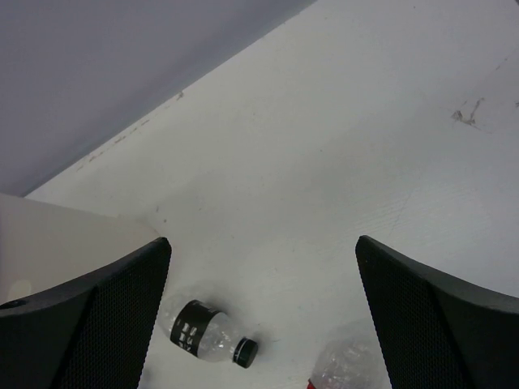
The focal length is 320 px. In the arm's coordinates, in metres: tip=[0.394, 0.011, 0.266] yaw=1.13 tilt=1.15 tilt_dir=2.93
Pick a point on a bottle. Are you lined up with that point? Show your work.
Bottle: at (197, 327)
Spot straight below the gripper: (365, 258)
Gap right in the picture ≈ -0.192 m
Gap up in the picture ≈ -0.084 m
Picture right, in the arm's axes = (cos(yaw), sin(yaw)) = (cos(1.13), sin(1.13)) = (0.427, 0.904)
Picture up, in the arm's axes = (-sin(yaw), cos(yaw)) = (-0.904, 0.427)
Move = gap right · picture right + gap up · picture up = -0.192 · (0.427, 0.904) + (-0.084) · (-0.904, 0.427) = (-0.006, -0.209) m
New position = tip + move = (0.394, 0.011) + (-0.006, -0.209) = (0.388, -0.198) m
Distance to move = √((-0.006)² + (-0.209)²) = 0.209 m
Lined up (within 0.02 m)? 0.209 ≥ 0.02, so no
